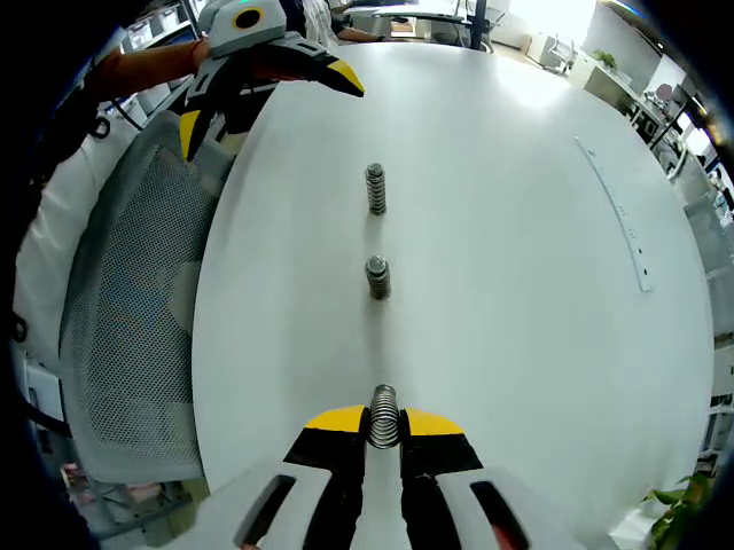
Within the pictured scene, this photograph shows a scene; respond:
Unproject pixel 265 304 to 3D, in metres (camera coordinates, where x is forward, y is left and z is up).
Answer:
(0.206, 0.102, -0.010)

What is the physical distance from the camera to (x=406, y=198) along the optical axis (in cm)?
22.8

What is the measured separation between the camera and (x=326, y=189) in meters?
0.24

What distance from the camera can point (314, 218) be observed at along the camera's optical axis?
22.7 cm

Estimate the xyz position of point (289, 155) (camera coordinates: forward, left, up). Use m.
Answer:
(0.257, 0.111, 0.174)

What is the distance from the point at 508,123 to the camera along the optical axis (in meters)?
0.27

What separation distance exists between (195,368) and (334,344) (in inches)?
6.15

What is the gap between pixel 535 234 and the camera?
0.21m

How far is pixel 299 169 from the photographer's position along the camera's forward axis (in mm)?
248

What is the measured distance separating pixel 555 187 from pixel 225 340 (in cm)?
41.8

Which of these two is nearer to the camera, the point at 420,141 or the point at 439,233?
the point at 439,233

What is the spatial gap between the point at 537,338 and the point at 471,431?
10.1 cm

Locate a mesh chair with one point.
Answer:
(127, 311)

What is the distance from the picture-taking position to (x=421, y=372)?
18.5 centimetres

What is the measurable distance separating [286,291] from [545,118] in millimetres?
506

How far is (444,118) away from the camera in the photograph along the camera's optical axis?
0.27 meters

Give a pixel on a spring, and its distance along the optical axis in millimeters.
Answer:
[384, 414], 103 millimeters

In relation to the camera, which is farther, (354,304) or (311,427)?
(354,304)

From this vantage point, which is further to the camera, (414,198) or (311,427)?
(414,198)
